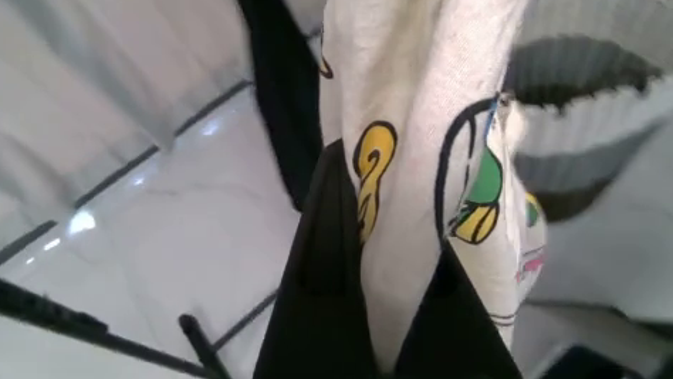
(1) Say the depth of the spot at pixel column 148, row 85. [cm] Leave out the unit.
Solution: 142.5
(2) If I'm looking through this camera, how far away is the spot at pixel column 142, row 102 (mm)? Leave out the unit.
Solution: 1431
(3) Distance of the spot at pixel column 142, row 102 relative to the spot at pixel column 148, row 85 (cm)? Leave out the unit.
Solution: 5.7
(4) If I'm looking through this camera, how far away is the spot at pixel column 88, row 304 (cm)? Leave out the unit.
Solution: 134.4
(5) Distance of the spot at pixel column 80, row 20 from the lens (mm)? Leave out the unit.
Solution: 1178
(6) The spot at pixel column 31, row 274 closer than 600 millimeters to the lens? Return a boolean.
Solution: false
